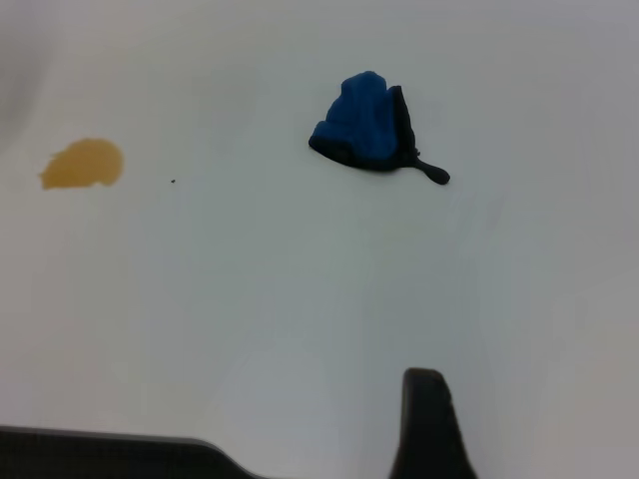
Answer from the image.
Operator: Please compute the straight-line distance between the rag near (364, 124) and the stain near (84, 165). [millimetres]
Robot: 282 millimeters.
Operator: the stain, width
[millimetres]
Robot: 77 millimeters.
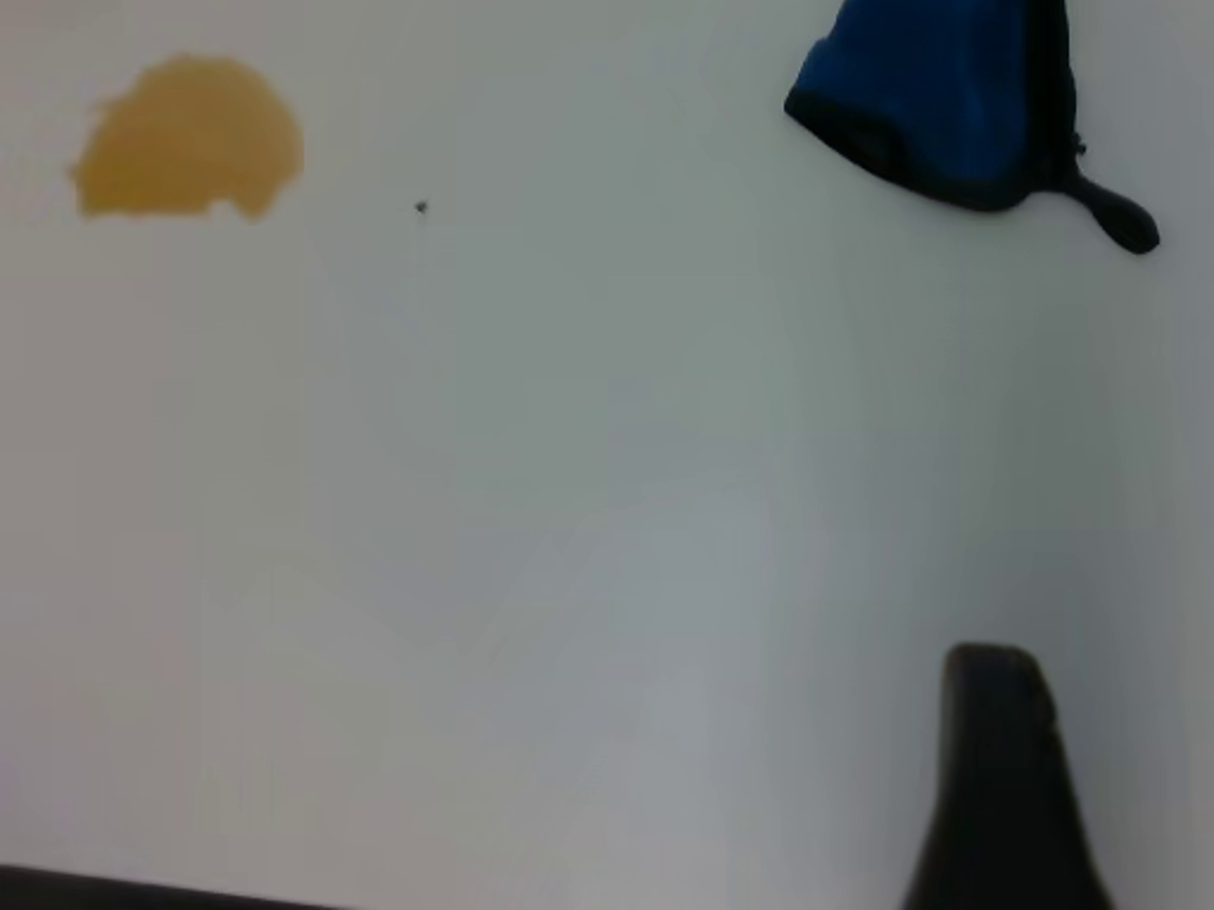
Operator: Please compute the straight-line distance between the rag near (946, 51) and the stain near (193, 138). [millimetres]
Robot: 282 millimeters.
